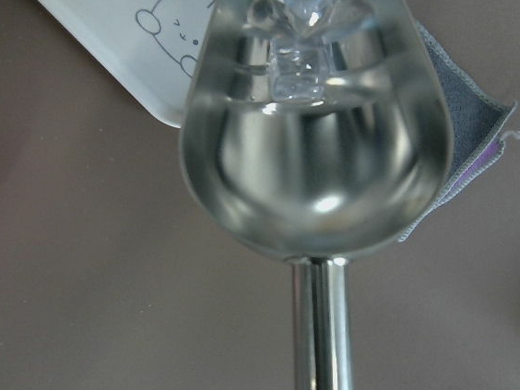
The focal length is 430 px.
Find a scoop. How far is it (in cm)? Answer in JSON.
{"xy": [316, 180], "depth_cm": 13.5}
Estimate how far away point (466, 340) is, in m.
0.358
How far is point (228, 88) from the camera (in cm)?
15.2
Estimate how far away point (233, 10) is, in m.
0.165
